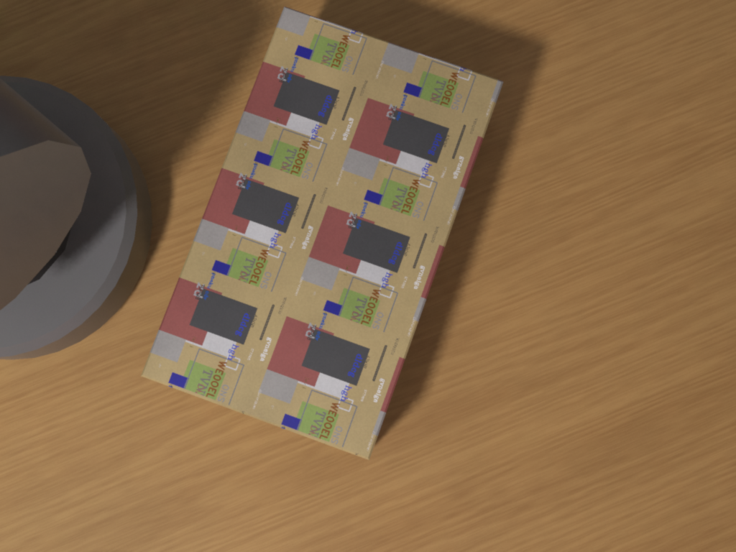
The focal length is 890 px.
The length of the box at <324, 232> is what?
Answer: 17.1cm
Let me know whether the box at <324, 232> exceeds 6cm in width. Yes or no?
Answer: yes
